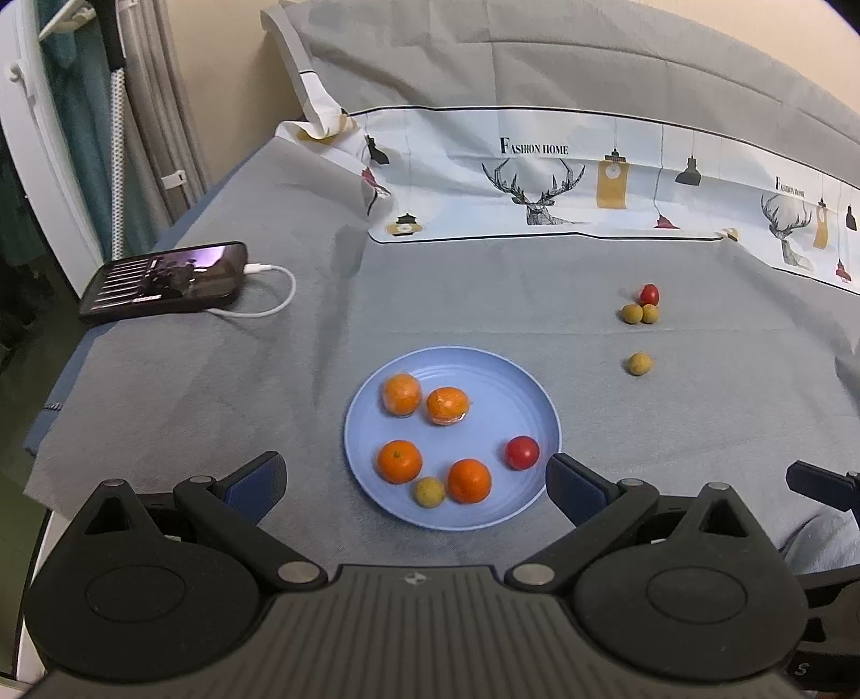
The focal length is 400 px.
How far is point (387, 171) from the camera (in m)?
0.633
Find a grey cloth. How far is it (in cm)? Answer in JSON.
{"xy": [484, 301], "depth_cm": 51.3}
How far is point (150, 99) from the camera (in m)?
0.515
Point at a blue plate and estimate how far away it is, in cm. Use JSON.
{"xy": [530, 392], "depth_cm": 39.0}
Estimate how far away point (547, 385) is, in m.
0.420
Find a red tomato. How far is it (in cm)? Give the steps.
Position in the image: (522, 453)
Edges: (521, 435), (521, 470)
Size in pixels = 470 - 435 = 35 px
Actual size ≈ 3.1 cm
Distance from the camera = focal length * actual size / size in pixels = 400 * 3.1 / 35 = 35.4 cm
